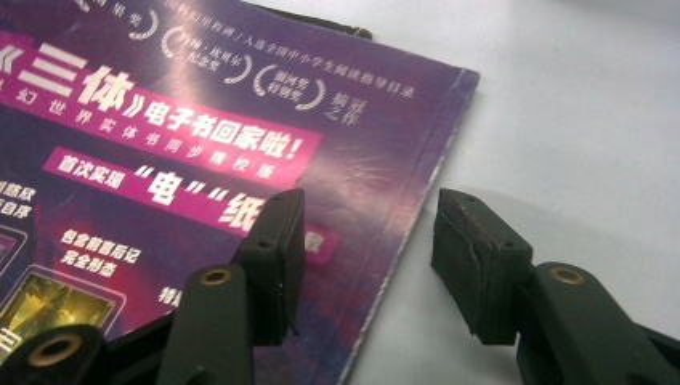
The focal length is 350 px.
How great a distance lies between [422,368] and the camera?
3.83 inches

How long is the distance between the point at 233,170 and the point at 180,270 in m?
0.04

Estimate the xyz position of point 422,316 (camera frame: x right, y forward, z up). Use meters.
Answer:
(0.024, 0.102, -0.036)

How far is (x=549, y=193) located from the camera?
0.11 m

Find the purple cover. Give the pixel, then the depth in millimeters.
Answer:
[199, 161], 125 millimeters

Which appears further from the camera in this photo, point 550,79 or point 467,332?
point 550,79

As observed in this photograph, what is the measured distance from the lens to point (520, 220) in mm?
106

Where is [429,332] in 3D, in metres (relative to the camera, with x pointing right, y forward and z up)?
(0.026, 0.100, -0.040)

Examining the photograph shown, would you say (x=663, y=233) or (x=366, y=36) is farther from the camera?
(x=366, y=36)

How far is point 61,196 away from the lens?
12.7 centimetres

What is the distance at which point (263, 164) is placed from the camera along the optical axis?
0.397 feet

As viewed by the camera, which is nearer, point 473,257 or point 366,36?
point 473,257

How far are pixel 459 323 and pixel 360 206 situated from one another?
0.147ft

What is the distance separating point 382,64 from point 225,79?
6.0 centimetres

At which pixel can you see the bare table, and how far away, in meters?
[578,103], 0.115 meters

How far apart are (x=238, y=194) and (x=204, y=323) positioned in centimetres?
7.0

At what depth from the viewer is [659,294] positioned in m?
0.09

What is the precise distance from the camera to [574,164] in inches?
4.26

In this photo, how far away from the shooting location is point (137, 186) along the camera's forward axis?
0.409 feet
